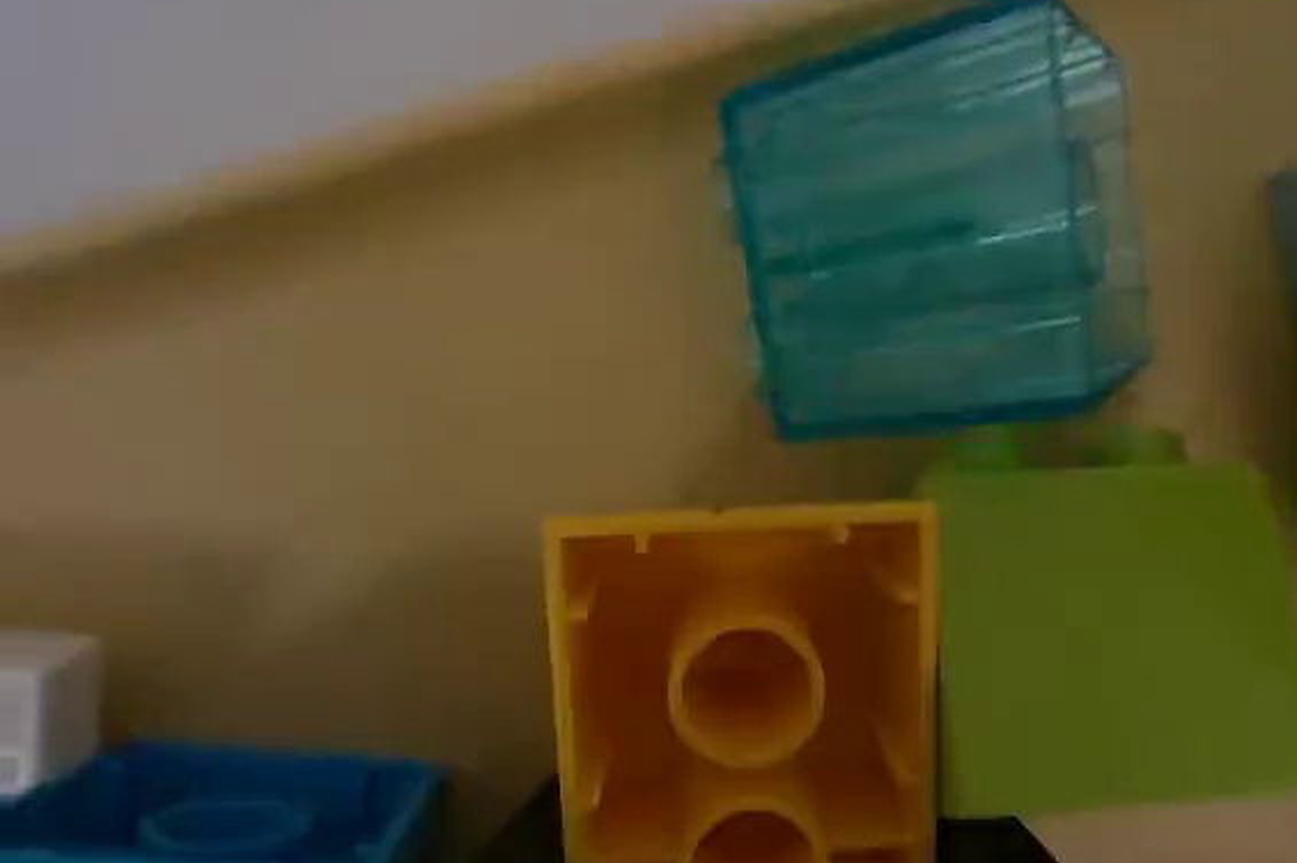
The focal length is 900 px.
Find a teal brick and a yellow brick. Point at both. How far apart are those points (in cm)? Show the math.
Teal brick: at (930, 230), depth ≈ 8.0 cm
Yellow brick: at (751, 767), depth ≈ 7.3 cm
Gap across the image ≈ 4.9 cm
Depth gap = 8.0 - 7.3 = 0.7 cm
Total distance = sqrt(gap across the image^2 + depth gap^2) = sqrt(4.9^2 + 0.7^2) = 4.9 cm
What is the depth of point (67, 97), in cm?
8.4
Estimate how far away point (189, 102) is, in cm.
8.6
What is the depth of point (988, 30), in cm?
7.5
